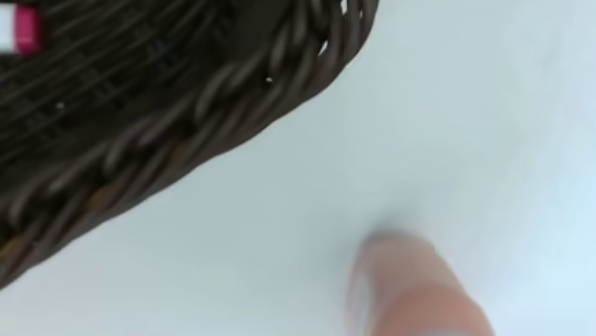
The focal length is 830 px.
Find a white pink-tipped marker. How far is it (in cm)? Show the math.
Position in the image: (7, 28)
Opposite edges: (6, 4), (6, 54)
Size in pixels = 54 - 4 = 50 px
Physical size ≈ 1.4 cm
Distance from the camera = focal length * physical size / size in pixels = 830 * 1.4 / 50 = 23.2 cm
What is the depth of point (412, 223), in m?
0.27
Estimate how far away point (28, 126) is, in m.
0.25
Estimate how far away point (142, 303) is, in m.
0.26
